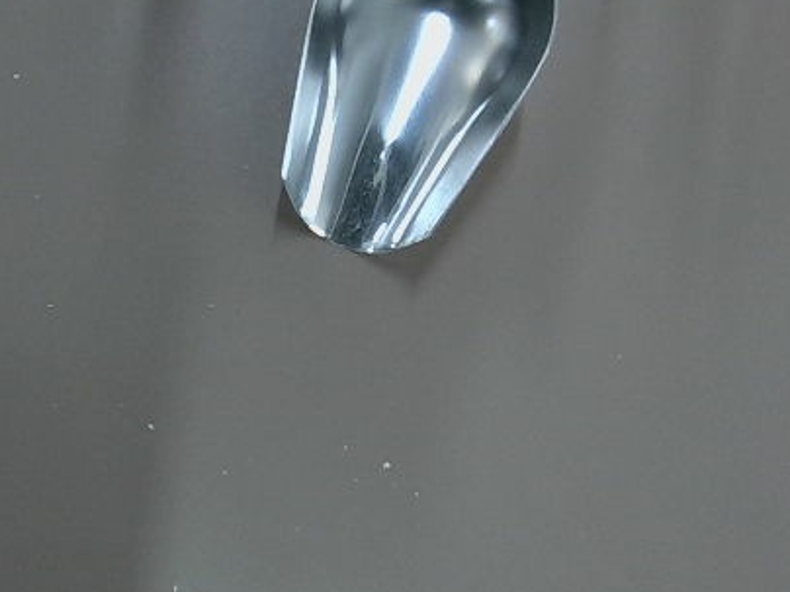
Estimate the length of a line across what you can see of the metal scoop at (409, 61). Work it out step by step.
Real size ≈ 9.4 cm
Edge pixels: (306, 36), (526, 91)
Size in the image = √((526 − 306)² + (91 − 36)²) = 227 px
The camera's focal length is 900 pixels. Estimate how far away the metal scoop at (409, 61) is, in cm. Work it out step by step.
Depth = focal length × real size ÷ size in the image = 900 × 9.4 ÷ 227 = 37.3 cm
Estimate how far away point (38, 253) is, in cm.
39.3
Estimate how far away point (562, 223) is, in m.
0.40
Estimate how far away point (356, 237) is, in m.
0.39
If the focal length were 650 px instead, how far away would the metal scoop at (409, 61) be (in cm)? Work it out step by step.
Depth = focal length × real size ÷ size in the image = 650 × 9.4 ÷ 227 = 26.9 cm
